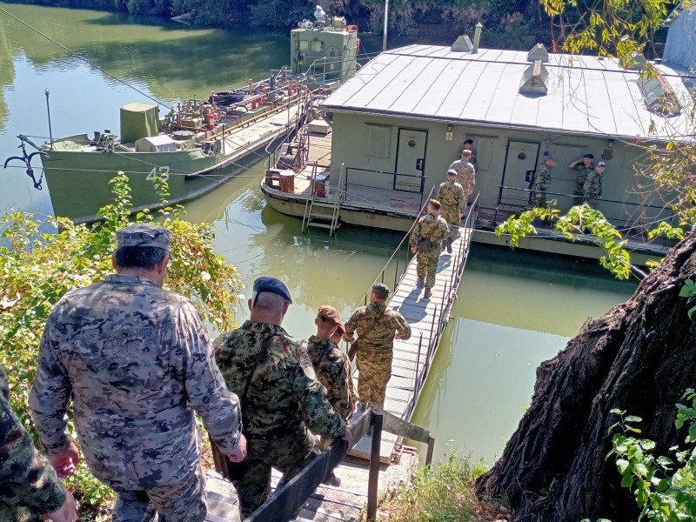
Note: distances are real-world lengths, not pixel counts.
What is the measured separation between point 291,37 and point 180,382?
26.9m

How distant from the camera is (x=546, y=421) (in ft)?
13.4

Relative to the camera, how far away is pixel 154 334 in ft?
7.93

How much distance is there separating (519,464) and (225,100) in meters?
20.8

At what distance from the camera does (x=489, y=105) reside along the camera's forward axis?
15.4 meters

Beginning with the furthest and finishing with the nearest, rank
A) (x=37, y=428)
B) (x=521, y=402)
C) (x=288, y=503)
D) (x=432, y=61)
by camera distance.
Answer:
(x=432, y=61)
(x=521, y=402)
(x=288, y=503)
(x=37, y=428)

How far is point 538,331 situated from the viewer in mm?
12261

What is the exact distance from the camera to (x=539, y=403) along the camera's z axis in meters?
4.26

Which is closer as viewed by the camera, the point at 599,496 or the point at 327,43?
the point at 599,496

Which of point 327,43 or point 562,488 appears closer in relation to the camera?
point 562,488

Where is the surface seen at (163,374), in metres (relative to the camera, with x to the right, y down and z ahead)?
(-0.73, 0.45, 2.46)

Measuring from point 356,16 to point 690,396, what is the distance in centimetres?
4962

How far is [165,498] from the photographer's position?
268 cm

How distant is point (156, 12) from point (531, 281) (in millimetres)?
50005

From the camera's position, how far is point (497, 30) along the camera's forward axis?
43617 mm

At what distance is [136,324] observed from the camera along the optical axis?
2404 mm

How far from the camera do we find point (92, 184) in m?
15.2

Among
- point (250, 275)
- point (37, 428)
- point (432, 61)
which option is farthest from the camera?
point (432, 61)

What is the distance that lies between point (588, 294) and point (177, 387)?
12.5 m

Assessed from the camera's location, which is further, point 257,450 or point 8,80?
point 8,80

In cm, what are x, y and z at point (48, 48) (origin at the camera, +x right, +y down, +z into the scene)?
(-1870, -1327, 3863)

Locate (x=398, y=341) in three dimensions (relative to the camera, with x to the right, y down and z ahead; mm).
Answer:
(734, 1184, 9248)

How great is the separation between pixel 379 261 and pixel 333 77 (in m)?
15.4
